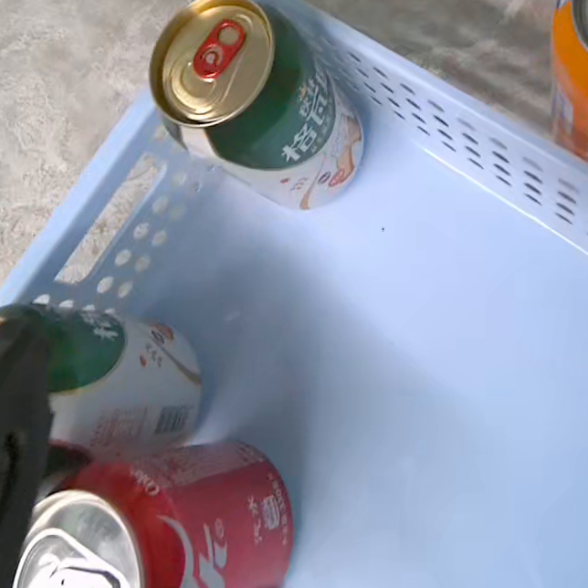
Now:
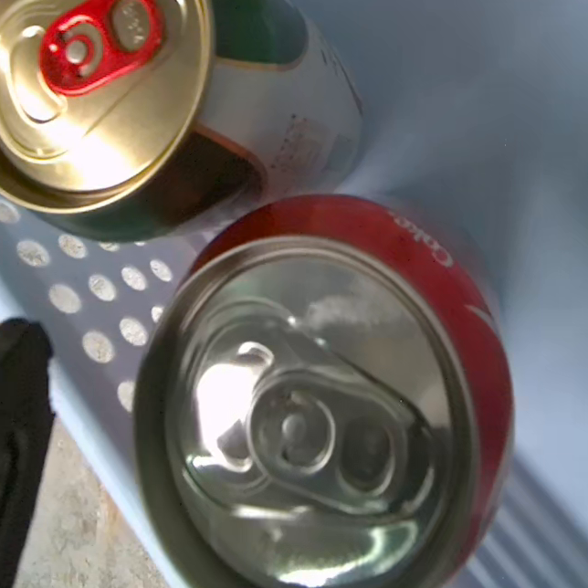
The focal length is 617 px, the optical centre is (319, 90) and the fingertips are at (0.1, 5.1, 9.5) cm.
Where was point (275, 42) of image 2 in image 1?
[83, 372]
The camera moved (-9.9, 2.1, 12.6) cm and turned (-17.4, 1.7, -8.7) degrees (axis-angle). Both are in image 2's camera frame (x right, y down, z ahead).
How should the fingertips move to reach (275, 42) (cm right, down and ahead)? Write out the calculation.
Match in image 1: (83, 372)
Lens distortion: small
With the camera's turn undone = (83, 372) rotated by (17.4, -1.7, 8.7) degrees = (57, 134)
Disparity in x = 57 - 275 = -218 px
Pixels from centre = 57 - 319 = -262 px
Depth = (focal length * move right - pixels from centre * move ahead) / disparity = (617 * (-9.9) - (-262) * 12.6) / (-218) = (-6108.3 - (-3301.2)) / (-218) = -2807.1 / (-218) = 12.9 cm
Right of the camera = (x - centre x) * depth / focal length = (275 - 319) * 12.9 / 617 = -0.9 cm
Down from the camera = (y - centre y) * depth / focal length = (42 - 90) * 12.9 / 617 = -1.0 cm
From the fingertips = (right, down, depth) - fingertips = (-0.9, -1.0, 12.9) - (0.1, 5.1, 9.5) = (-1.0, -6.1, 3.4) cm
Between the fingers? no
